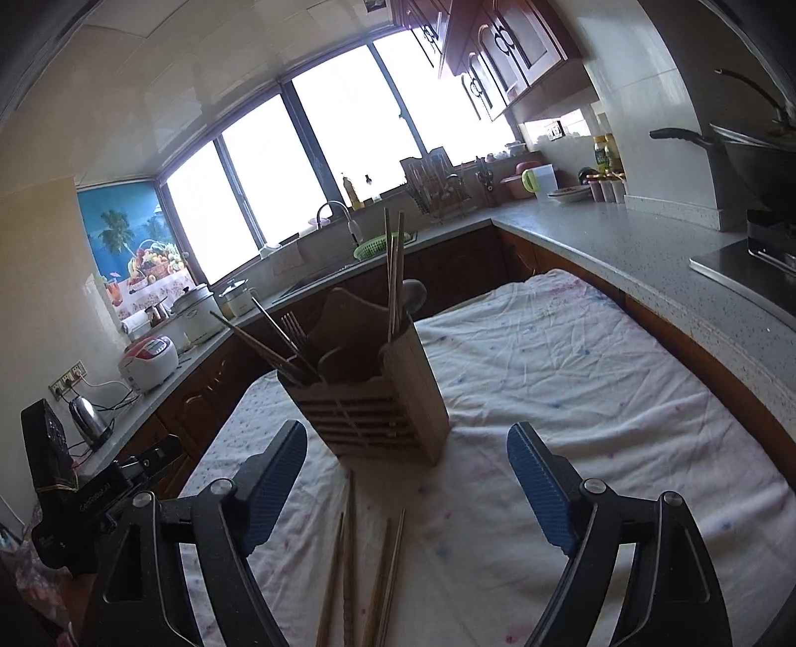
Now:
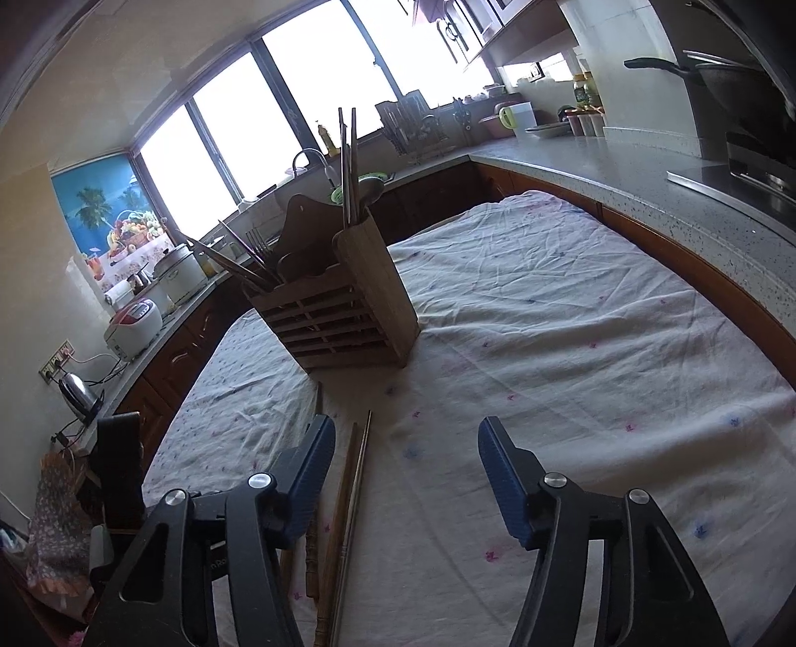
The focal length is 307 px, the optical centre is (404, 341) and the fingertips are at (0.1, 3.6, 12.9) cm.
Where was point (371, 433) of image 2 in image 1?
[405, 530]
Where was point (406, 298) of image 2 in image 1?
[441, 404]
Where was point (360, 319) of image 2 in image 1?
[398, 424]
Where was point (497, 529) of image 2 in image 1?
[515, 619]
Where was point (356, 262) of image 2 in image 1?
[400, 377]
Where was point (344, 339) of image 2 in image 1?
[379, 437]
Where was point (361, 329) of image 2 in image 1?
[397, 432]
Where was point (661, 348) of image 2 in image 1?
[671, 457]
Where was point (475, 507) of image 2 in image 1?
[497, 601]
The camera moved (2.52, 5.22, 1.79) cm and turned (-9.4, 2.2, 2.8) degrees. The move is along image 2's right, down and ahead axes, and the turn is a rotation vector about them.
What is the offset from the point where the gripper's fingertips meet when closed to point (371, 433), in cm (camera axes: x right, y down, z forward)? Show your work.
Match in image 1: (405, 530)
Lens distortion: too large to triangulate
Depth by eye ≈ 24.8 cm
Right of the camera ≈ -2.7 cm
Down from the camera ≈ 7.8 cm
Offset = (right, down, depth) - fingertips = (-2.7, 7.8, 24.8) - (0.1, 3.6, 12.9) = (-2.8, 4.2, 11.9) cm
Would closing now pinch that exact spot? no
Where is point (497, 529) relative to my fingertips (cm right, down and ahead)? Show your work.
Match in image 1: (515, 619)
Lens distortion: too large to triangulate
Depth by eye ≈ 14.5 cm
Right of the camera ≈ 5.3 cm
Down from the camera ≈ 10.7 cm
Offset = (right, down, depth) - fingertips = (5.3, 10.7, 14.5) - (0.1, 3.6, 12.9) = (5.2, 7.1, 1.6) cm
Would closing now pinch that exact spot? no
